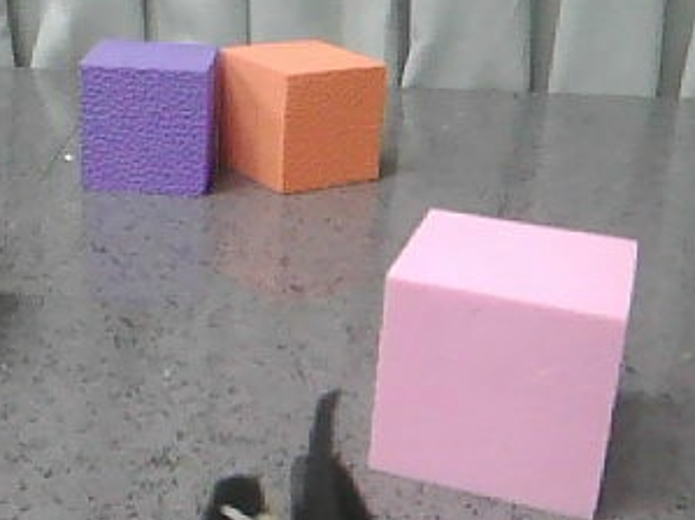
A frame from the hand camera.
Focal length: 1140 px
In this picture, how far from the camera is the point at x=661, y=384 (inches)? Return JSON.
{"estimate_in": 15.4}
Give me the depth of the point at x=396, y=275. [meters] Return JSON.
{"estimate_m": 0.305}
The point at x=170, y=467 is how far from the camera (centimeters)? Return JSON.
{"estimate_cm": 32.0}
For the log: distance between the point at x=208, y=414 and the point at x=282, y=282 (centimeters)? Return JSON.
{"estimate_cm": 10.9}
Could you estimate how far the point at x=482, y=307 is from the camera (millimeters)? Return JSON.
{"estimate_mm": 300}
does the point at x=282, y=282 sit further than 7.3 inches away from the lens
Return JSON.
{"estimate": true}
